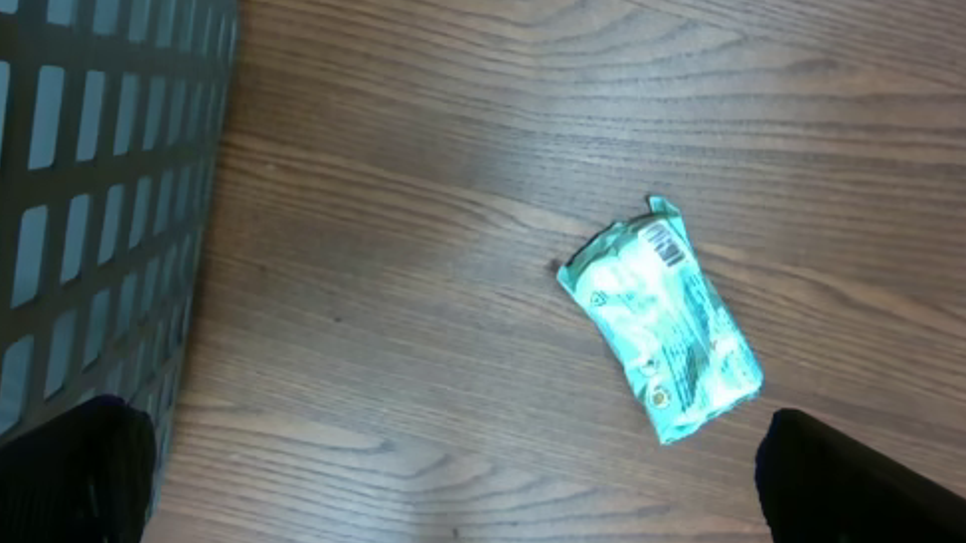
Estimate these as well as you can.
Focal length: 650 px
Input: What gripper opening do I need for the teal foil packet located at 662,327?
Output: 6.7 cm
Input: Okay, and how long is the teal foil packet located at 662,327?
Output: 11.9 cm
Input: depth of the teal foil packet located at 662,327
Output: 35.9 cm
